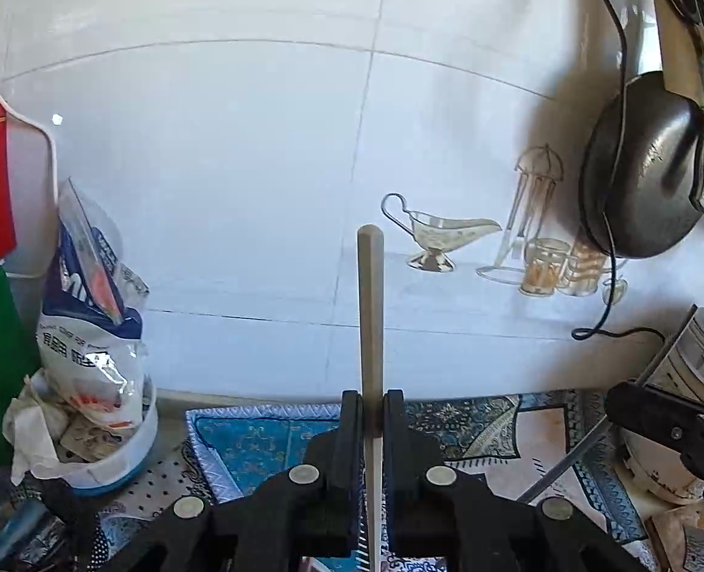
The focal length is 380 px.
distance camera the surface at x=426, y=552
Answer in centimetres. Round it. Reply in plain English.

The depth of the surface at x=426, y=552 is 6 cm.

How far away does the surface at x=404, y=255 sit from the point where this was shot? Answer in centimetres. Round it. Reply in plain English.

From where the picture was taken, the surface at x=404, y=255 is about 39 cm away.

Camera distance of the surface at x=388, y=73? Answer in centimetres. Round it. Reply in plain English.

Relative to the camera, the surface at x=388, y=73 sits at a depth of 30 cm.

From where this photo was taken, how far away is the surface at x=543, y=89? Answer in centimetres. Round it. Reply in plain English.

From the look of it, the surface at x=543, y=89 is 31 cm from the camera.

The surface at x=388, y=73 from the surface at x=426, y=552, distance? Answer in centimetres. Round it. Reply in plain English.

Taking depth into account, the surface at x=388, y=73 and the surface at x=426, y=552 are 34 cm apart.

